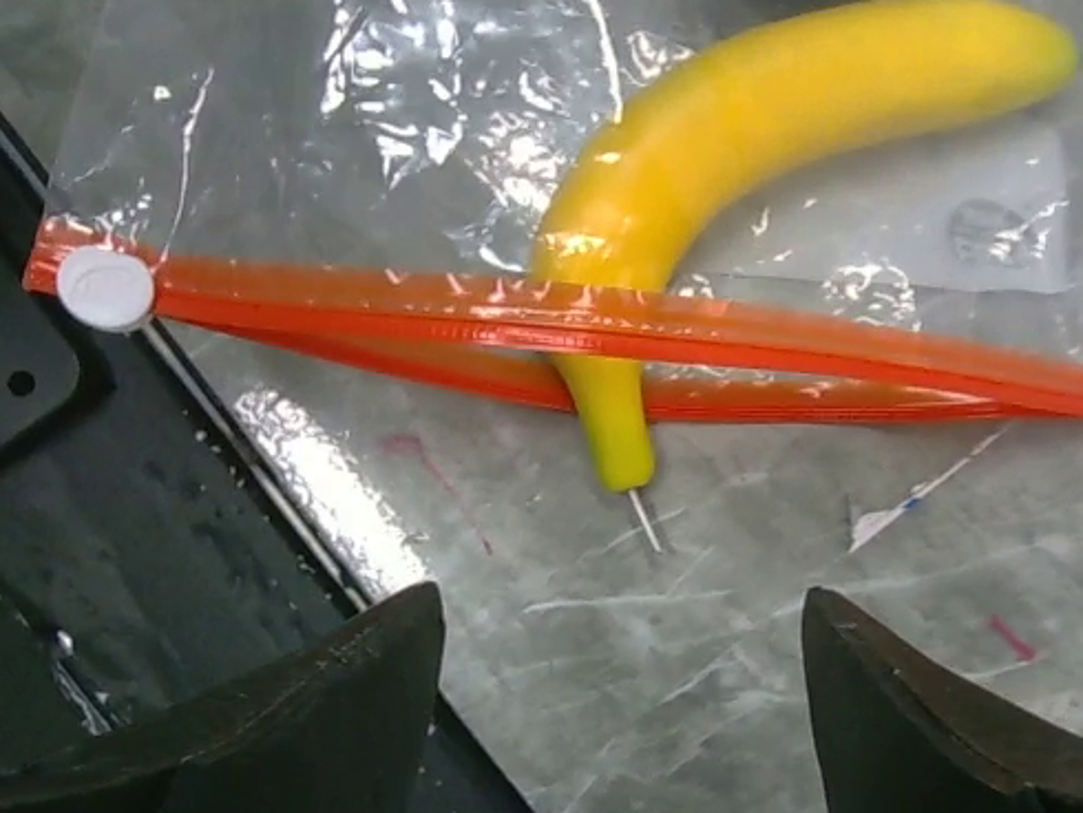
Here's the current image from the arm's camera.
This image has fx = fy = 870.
Q: Judging by the image, how wide do you think the white slider is? Reply in plain English.
A: It's about 17 mm across.
Q: Of the single banana and the white slider, which has the smaller depth? Reply in plain English.
A: The white slider.
Q: How far does the orange-red zip strip lie from the point of view of this shot? Reply in plain English.
A: It's roughly 186 mm from the lens.
